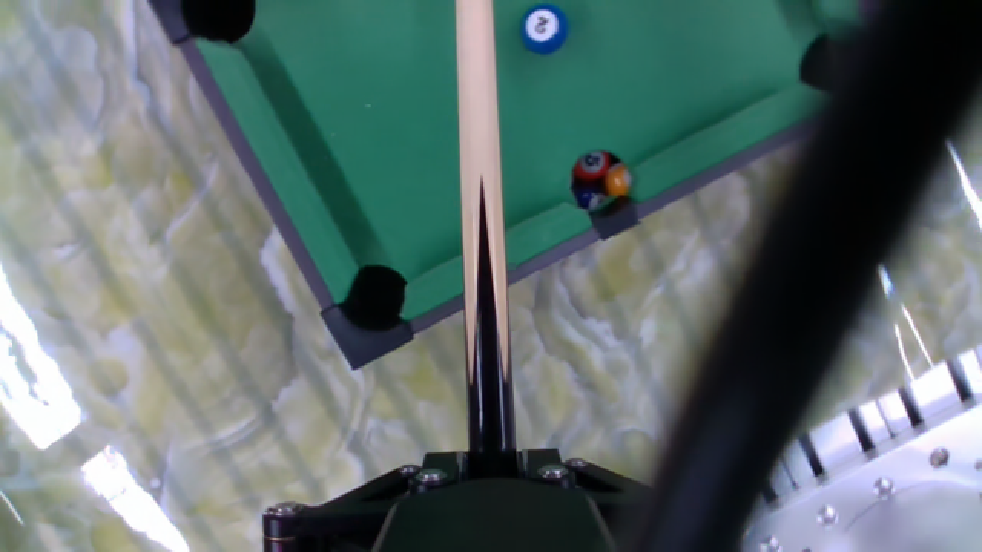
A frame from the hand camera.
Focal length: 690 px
Q: Which side of the black corner pocket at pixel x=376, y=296, right or left in the camera view, faces away from the blue pool ball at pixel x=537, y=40?
[a] left [b] right
A: [a] left
Q: If the black corner pocket were moved to exactly where the cue is, would it look bigger in the photo?
[a] yes [b] no
A: [a] yes
Q: Approaching the black corner pocket to sweep it apart from the blue pool ball: come at it from the right or left, in camera terms?
[a] right [b] left
A: [a] right
